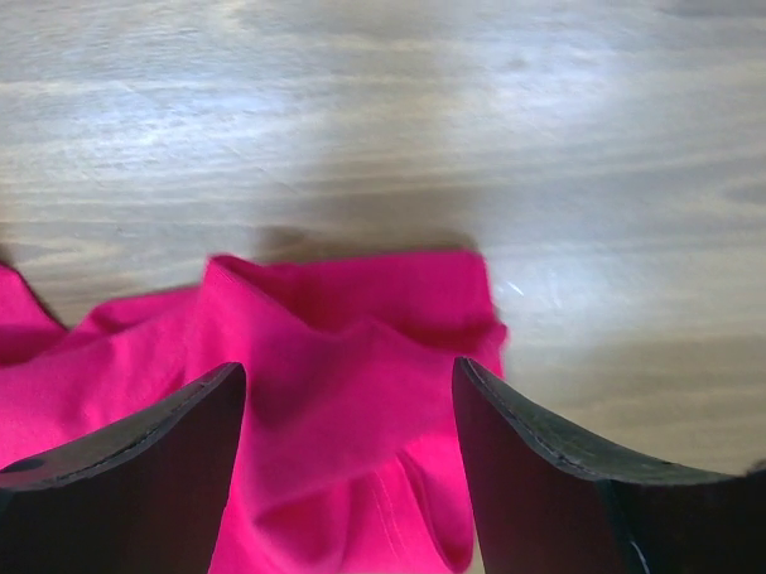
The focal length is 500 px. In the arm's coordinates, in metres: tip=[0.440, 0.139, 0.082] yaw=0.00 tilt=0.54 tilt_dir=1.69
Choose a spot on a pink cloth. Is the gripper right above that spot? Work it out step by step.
Pink cloth: at (29, 379)
Spot straight below the gripper: (352, 349)
Offset right in the image ≈ -0.110 m
Offset up in the image ≈ -0.010 m
Image right, in the arm's axes = (cos(yaw), sin(yaw)) = (cos(0.00), sin(0.00)) = (1.000, 0.000)
Image up, in the arm's axes = (-sin(yaw), cos(yaw)) = (0.000, 1.000)
Move = offset right × image right + offset up × image up = -0.110 × (1.000, 0.000) + (-0.010) × (0.000, 1.000) = (-0.110, -0.010) m
Target = tip + move = (0.440, 0.139) + (-0.110, -0.010) = (0.330, 0.129) m
Distance to move = √((-0.110)² + (-0.010)²) = 0.110 m
Lined up (within 0.02 m)? 0.110 ≥ 0.02, so no
